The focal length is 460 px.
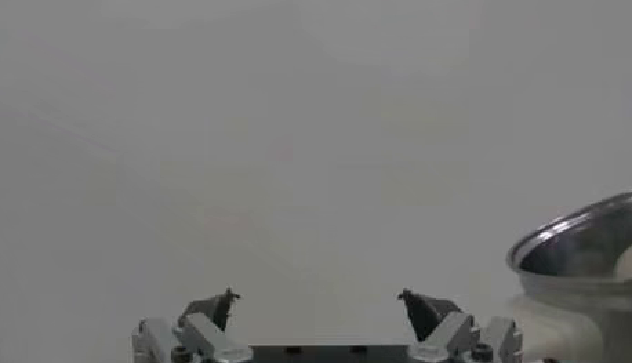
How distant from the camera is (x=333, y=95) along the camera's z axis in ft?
2.161

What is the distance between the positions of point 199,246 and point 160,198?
0.090 meters

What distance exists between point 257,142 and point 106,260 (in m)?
0.281

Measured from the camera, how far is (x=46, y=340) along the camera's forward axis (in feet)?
2.116

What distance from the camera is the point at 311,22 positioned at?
65.9 cm

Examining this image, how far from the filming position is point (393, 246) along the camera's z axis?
2.157 feet

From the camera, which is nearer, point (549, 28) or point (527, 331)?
point (527, 331)

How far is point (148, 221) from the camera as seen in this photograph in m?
0.651

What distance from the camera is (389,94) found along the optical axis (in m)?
0.660

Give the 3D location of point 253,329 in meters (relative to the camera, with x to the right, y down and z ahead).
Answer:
(-0.092, 0.215, 0.651)

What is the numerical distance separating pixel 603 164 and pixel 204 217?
573mm

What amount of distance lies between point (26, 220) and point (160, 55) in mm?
314

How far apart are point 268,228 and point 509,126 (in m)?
0.374

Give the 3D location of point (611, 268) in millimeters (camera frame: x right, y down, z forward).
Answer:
(251, 74, 392)

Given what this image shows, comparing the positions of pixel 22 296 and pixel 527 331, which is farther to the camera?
pixel 22 296

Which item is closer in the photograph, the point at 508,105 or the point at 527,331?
the point at 527,331

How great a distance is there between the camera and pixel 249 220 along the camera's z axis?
25.75 inches

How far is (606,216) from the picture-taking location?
41.2cm

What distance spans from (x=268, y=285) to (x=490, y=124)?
1.287 feet

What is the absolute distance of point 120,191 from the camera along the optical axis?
651mm

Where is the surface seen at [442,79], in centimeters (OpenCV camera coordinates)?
(17.9, -14.5, 66.0)
